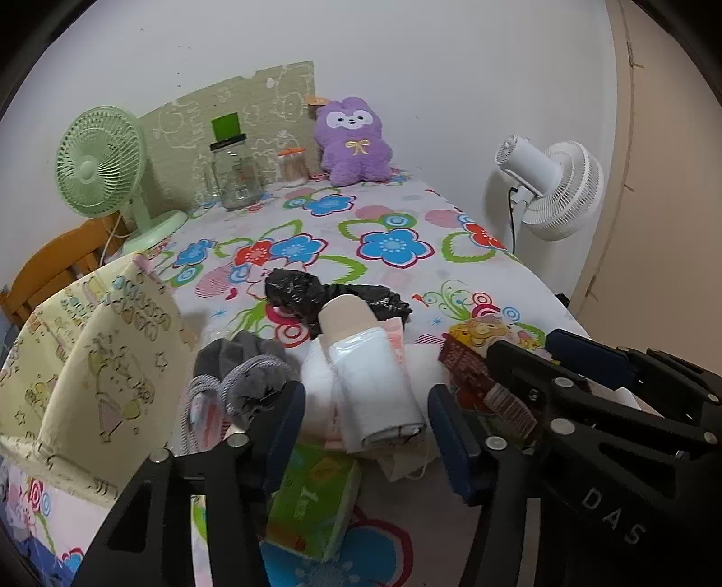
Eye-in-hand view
### What's the distance to the small jar at pixel x=291, y=166 from the camera position?
19.4 inches

### Distance of the flowered tablecloth at pixel x=388, y=216 from the lens?
14.0 inches

### Need depth of the grey puff at pixel x=253, y=370 from the camera.
4.9 inches

### Estimate the extra distance from the camera to the black plastic bag at pixel x=316, y=293 compared with the green tissue pack at pixel x=316, y=506.
3.5 inches

### Estimate the distance between the camera and the white roll at pixel x=375, y=393.
4.7 inches

